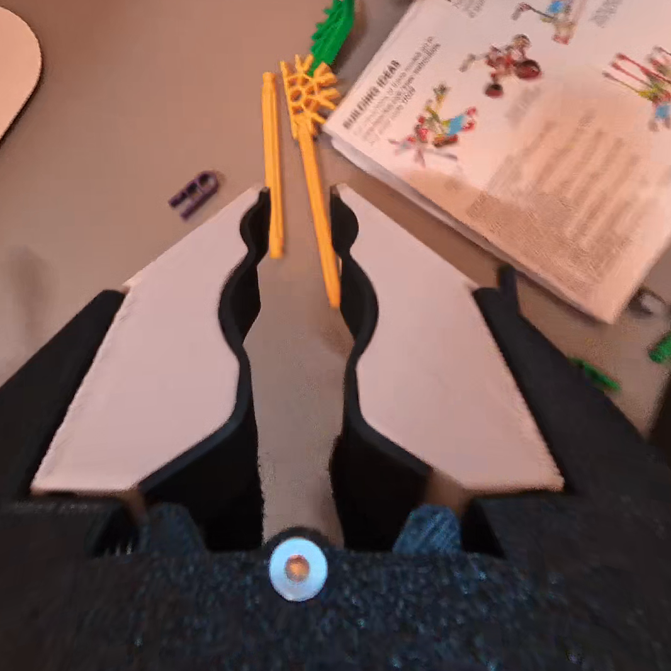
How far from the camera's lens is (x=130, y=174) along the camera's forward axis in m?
0.21

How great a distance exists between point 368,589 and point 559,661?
1.7 cm

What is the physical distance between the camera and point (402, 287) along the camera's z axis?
96mm

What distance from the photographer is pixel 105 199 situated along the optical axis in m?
0.21

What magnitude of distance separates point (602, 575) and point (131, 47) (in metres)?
0.25

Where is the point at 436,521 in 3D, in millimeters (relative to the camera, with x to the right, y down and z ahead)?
(11, 20, 64)

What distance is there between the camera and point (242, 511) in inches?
8.62

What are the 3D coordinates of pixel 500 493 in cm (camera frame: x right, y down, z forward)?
(2.0, 1.8, 6.8)

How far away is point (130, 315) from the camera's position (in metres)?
0.09

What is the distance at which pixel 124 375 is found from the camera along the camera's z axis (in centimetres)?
7.8

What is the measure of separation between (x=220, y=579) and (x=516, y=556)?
0.03 m

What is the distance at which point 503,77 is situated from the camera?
8.39 inches

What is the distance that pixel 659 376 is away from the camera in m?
0.23

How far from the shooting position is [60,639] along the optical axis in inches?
2.00

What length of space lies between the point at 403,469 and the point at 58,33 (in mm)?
252

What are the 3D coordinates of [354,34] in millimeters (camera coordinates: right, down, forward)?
(9, -144, 220)
